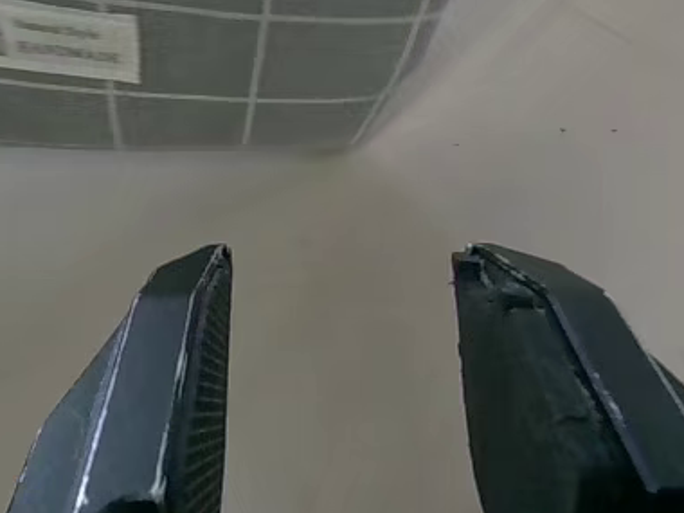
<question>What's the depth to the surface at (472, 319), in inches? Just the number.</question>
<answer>3.5</answer>
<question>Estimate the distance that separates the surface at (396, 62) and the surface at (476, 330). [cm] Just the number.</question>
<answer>15.5</answer>
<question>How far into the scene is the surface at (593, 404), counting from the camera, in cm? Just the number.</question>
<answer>6.6</answer>
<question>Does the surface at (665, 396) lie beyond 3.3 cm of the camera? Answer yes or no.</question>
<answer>Yes.</answer>
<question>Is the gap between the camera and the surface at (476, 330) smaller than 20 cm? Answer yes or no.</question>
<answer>Yes.</answer>
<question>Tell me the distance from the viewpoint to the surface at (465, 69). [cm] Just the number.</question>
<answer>30.6</answer>
